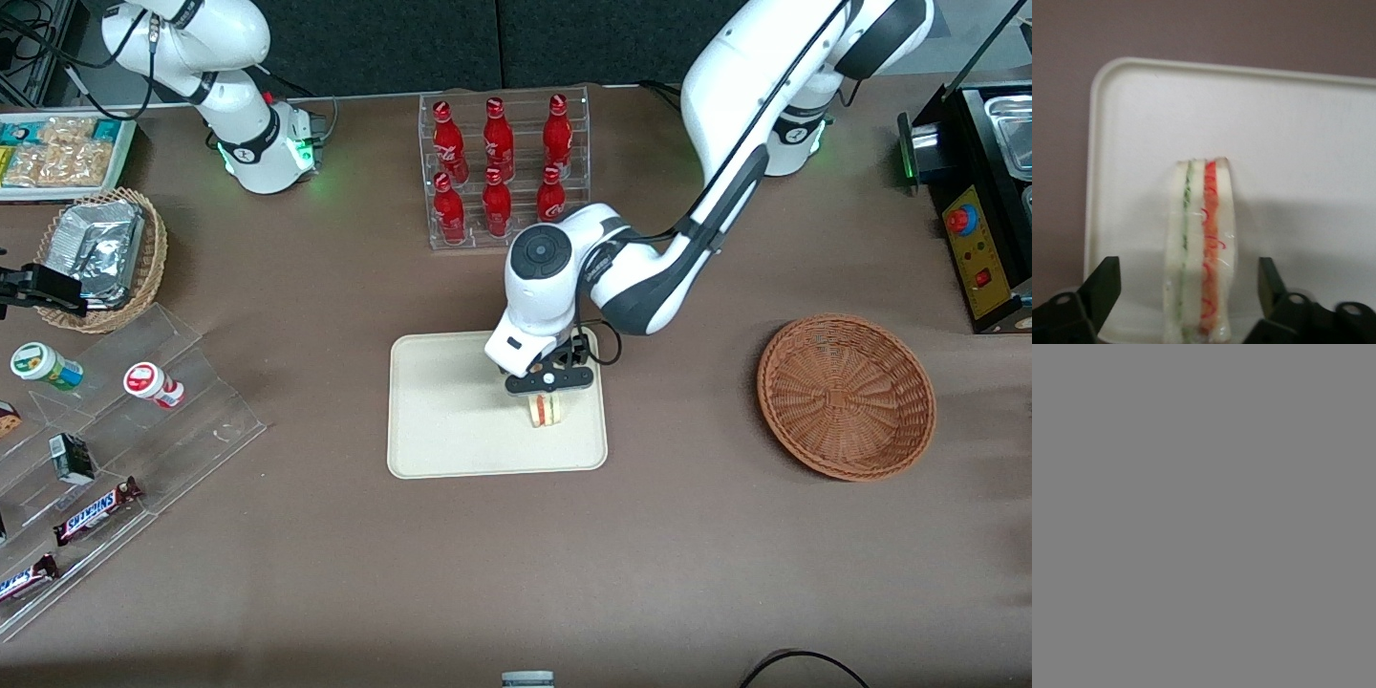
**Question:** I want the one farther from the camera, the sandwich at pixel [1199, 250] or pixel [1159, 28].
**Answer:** Pixel [1159, 28] is further away.

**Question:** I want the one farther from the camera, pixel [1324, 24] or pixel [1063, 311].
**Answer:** Pixel [1324, 24] is further away.

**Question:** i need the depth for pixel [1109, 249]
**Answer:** It's 26.5 centimeters away.

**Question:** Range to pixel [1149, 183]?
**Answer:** Maybe 25.9 centimeters.

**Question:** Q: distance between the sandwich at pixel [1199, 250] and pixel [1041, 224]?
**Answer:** Best guess: 17.3 centimeters.

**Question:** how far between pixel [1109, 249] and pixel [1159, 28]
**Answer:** Looks like 20.9 centimeters.

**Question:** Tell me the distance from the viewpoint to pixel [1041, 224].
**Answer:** Pixel [1041, 224] sits about 26.9 centimeters away.

